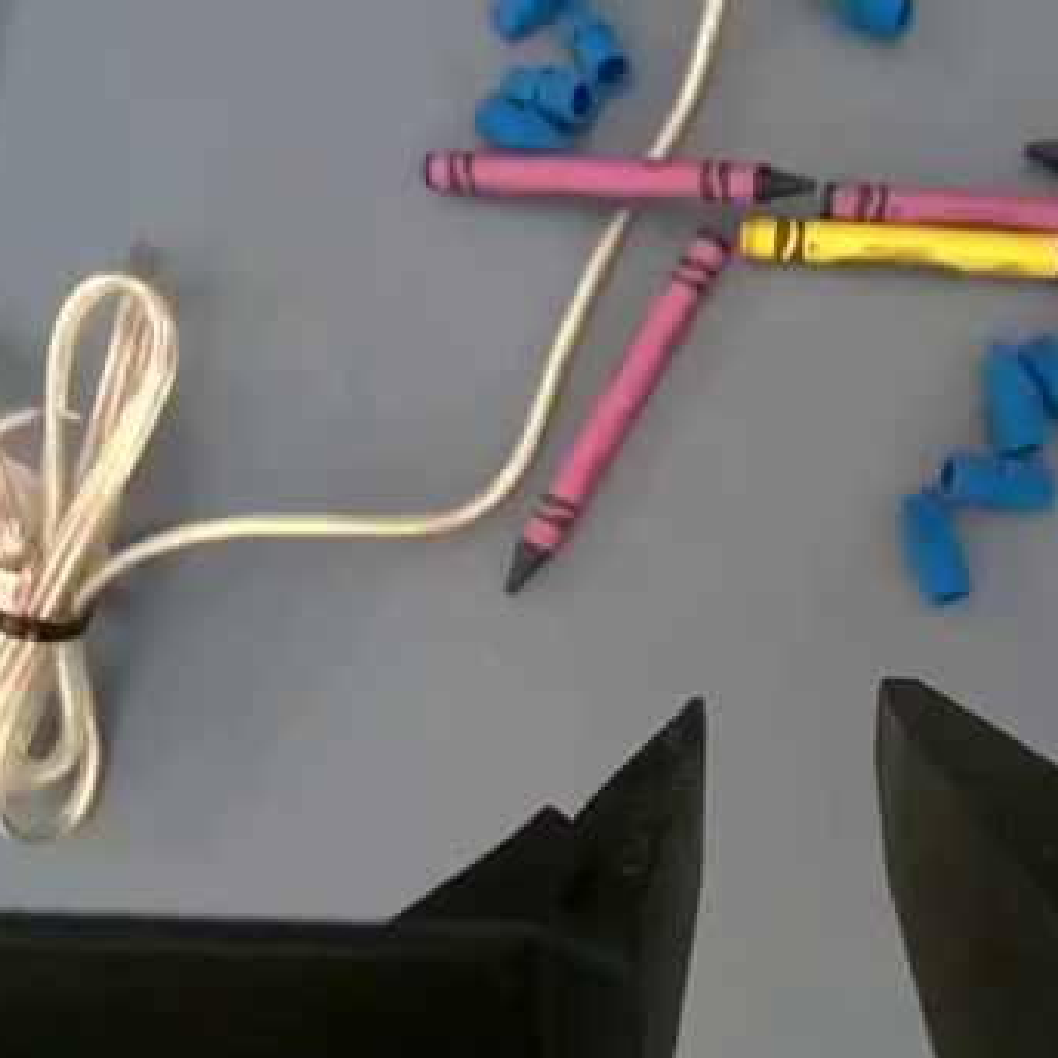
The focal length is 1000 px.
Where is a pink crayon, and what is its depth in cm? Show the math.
Pixel: (464, 171)
Opposite edges: (423, 171), (812, 187)
Size in the image = sqrt((812 - 423)**2 + (187 - 171)**2) = 389 px
Actual size ~ 8.9 cm
Distance from the camera = focal length * actual size / size in the image = 1000 * 8.9 / 389 = 22.9 cm
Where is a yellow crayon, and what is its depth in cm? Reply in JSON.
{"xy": [1037, 257], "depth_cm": 20.7}
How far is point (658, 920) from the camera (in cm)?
6.8
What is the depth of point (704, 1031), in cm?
21.7
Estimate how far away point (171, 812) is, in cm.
23.7
